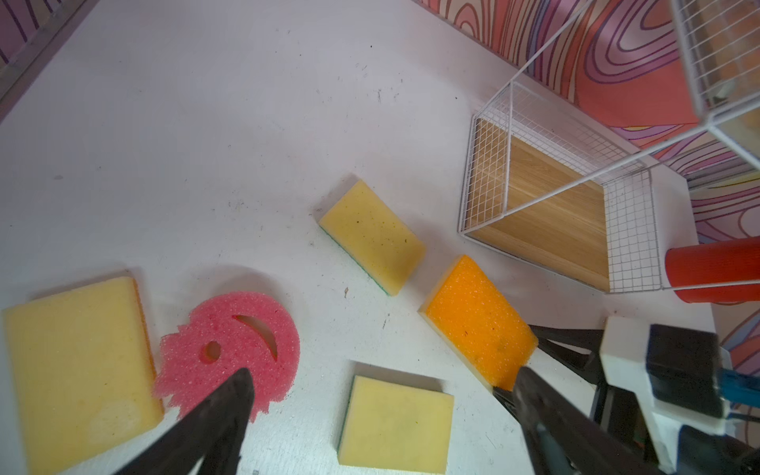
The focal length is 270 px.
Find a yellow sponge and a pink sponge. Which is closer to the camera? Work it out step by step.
Yellow sponge: pixel (362, 225), depth ≈ 29.9 cm
Pink sponge: pixel (225, 342), depth ≈ 21.4 cm
Compare the depths: 21.4 < 29.9
Closer: pink sponge
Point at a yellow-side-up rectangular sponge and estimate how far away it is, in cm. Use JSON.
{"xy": [397, 429], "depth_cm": 26.1}
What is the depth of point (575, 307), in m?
0.415
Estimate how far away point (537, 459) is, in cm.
8.2
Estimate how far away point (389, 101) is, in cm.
38.2
